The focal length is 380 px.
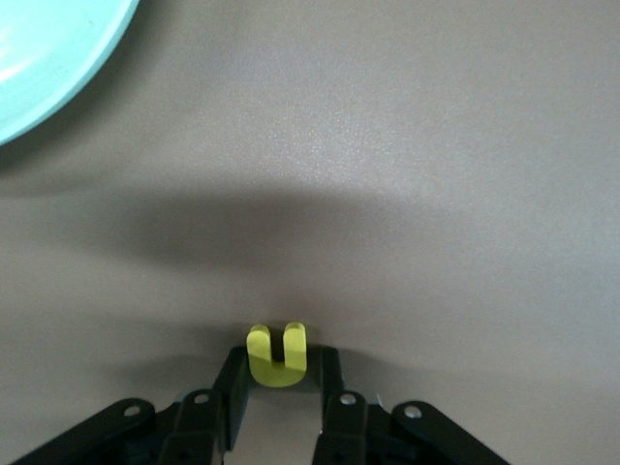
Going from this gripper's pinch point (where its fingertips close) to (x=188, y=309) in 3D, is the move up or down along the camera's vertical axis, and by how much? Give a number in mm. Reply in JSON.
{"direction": "up", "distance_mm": 28}

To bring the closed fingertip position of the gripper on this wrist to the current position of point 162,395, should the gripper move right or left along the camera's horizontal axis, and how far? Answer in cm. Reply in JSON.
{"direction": "left", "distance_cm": 5.3}

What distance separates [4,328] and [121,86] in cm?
11.1

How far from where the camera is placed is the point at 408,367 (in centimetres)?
16.0

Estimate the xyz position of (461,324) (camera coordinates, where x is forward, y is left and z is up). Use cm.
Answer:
(15.9, -6.3, -3.8)

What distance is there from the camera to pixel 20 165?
149mm

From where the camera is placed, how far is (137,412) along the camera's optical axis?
10.9 cm

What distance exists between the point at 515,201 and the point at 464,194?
2.2cm

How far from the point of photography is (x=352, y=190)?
0.499 feet

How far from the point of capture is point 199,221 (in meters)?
0.152

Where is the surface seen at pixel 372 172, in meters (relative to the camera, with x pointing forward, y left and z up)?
(0.152, -0.024, 0.025)

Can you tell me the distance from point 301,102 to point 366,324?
95 mm

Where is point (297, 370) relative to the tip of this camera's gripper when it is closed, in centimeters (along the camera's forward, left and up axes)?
(-1.3, -0.5, 0.5)

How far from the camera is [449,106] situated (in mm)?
150

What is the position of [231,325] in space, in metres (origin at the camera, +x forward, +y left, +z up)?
(0.157, 0.034, -0.038)

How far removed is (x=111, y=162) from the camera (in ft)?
0.490

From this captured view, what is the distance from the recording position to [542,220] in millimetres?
155

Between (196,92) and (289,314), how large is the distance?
0.097 m

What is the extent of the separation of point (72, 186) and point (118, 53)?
56 mm

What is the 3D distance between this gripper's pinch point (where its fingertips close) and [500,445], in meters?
0.100

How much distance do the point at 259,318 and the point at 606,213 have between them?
15.2 centimetres

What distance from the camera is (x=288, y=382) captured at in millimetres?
152
